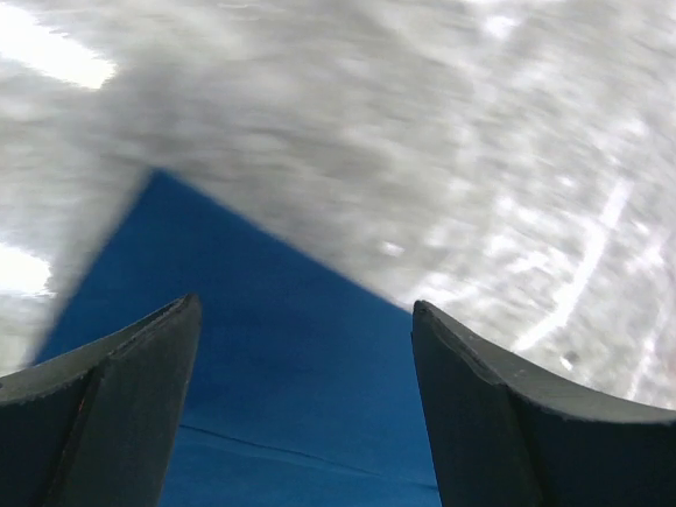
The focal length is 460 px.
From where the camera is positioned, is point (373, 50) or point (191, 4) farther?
point (373, 50)

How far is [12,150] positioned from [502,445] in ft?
0.567

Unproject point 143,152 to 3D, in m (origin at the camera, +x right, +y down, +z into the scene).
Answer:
(-0.073, -0.038, 0.170)

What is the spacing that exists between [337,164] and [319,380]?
10.9 cm

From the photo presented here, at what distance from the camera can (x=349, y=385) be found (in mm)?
241

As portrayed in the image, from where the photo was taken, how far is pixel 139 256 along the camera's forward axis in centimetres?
18.0

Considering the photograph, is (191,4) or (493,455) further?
(191,4)

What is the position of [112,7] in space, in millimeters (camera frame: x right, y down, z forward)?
(-78, -85, 153)

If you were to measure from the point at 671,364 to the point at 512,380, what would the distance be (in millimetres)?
387

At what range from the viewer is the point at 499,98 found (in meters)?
0.232

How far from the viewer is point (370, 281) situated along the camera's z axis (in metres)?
0.230

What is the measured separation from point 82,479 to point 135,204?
0.385 ft

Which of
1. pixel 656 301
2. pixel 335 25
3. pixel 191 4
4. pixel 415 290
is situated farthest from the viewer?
pixel 656 301

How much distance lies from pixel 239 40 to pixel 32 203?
0.097 meters

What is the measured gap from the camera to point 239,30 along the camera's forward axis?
17.2 cm

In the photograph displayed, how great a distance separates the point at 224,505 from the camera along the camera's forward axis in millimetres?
228

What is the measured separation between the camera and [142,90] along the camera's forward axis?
0.164 meters

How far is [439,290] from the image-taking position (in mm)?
251

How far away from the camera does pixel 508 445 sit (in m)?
0.073

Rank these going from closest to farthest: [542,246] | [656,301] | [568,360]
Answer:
[542,246] < [568,360] < [656,301]

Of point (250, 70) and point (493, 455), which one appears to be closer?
point (493, 455)

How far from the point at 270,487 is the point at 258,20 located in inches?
8.78

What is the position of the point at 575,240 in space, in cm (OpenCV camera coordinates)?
(14.7, -0.8, 28.6)
